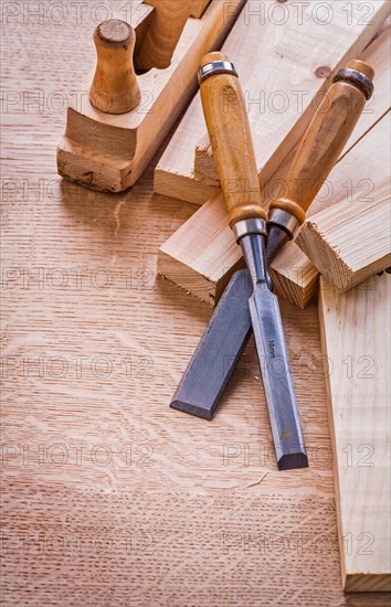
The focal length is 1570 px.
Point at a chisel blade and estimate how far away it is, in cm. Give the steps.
Pixel: (277, 377)
Opposite edges: (260, 283), (293, 468)
Size in the image = √((293 - 260)² + (468 - 283)²) = 188 px
Physical size ≈ 11.3 cm
Distance from the camera = focal length × physical size / size in the image = 1570 × 11.3 / 188 = 94.4 cm
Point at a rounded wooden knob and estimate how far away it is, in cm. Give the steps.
Pixel: (115, 68)
Opposite edges: (114, 19), (115, 113)
Size in the image = √((115 - 114)² + (113 - 19)²) = 94 px
Physical size ≈ 6.1 cm
Distance from the camera = focal length × physical size / size in the image = 1570 × 6.1 / 94 = 101.9 cm
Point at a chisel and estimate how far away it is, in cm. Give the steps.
Pixel: (281, 225)
Opposite edges: (194, 414), (350, 63)
Size in the image = √((350 - 194)² + (414 - 63)²) = 384 px
Physical size ≈ 24.3 cm
Distance from the camera = focal length × physical size / size in the image = 1570 × 24.3 / 384 = 99.4 cm
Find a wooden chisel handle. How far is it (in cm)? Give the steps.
Pixel: (230, 137)
Opposite edges: (212, 53), (247, 219)
Size in the image = √((247 - 212)² + (219 - 53)²) = 170 px
Physical size ≈ 10.7 cm
Distance from the camera = focal length × physical size / size in the image = 1570 × 10.7 / 170 = 98.8 cm
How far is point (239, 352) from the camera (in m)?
0.961
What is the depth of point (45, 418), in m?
0.946
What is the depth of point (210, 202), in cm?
103.5
